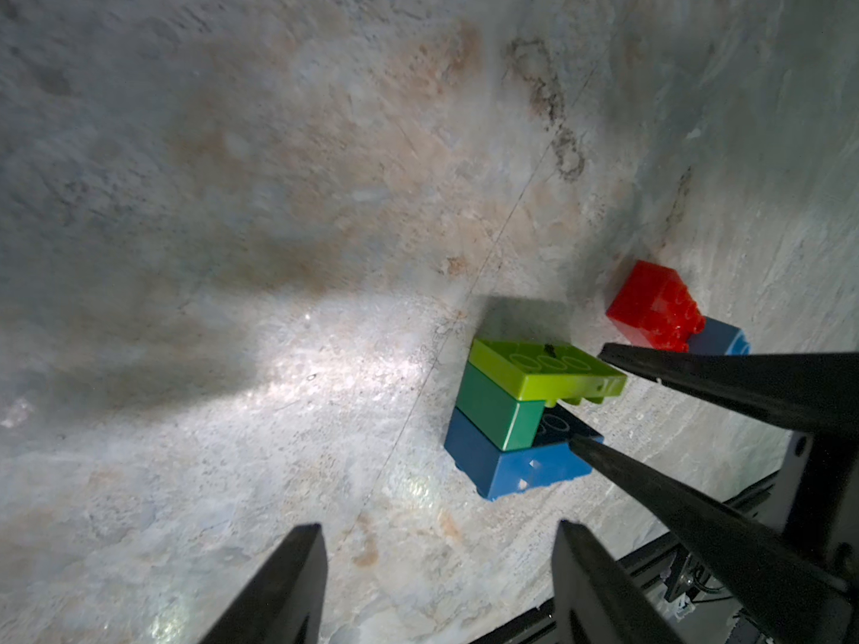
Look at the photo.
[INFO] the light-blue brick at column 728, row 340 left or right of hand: right
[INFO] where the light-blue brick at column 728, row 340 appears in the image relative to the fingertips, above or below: above
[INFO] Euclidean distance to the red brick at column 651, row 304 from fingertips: 148 mm
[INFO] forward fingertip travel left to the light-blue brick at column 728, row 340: 110 mm
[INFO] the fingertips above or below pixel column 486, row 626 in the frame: above
